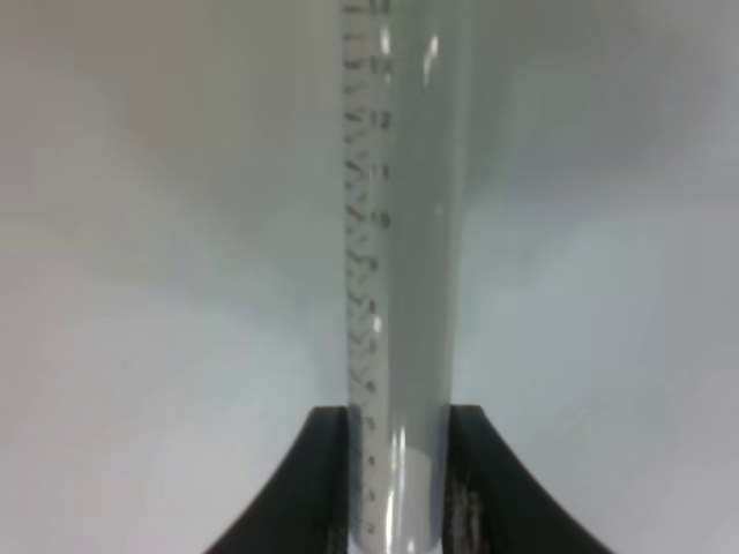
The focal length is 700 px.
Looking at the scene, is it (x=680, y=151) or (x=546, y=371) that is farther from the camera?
(x=546, y=371)

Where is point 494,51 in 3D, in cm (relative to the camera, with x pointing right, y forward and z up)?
(2.1, 12.3, 3.9)

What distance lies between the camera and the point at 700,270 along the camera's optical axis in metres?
0.143

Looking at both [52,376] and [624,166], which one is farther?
[52,376]

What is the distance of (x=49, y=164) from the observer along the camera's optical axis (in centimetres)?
13.2

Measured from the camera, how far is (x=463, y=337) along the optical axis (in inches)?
5.96

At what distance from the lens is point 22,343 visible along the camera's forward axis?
152 mm

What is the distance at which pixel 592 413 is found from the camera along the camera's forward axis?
16.0 centimetres

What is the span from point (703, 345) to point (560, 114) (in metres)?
0.062

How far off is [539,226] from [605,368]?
0.126ft

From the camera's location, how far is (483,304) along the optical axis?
14.7 cm

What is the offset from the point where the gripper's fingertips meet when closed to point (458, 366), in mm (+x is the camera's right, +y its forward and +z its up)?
(17, 34, 10)

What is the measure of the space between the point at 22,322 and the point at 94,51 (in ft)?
0.201

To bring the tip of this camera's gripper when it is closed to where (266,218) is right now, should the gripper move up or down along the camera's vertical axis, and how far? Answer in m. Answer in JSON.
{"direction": "up", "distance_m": 0.041}

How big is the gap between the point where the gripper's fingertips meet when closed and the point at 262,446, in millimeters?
54

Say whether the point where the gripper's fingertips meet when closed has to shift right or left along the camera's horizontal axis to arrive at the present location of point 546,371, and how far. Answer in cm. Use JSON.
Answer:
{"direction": "right", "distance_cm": 3.6}

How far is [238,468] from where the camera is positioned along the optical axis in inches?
6.62

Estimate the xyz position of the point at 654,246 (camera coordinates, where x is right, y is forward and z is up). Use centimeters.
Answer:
(5.6, 14.1, 0.6)

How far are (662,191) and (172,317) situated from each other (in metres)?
0.101

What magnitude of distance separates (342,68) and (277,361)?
64mm

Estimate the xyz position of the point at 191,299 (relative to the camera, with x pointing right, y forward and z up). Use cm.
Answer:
(-3.8, 14.7, -0.5)

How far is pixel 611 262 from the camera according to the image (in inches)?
5.61

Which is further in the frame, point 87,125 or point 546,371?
point 546,371

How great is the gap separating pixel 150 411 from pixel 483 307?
7.8 centimetres

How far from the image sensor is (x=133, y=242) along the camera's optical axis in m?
0.140
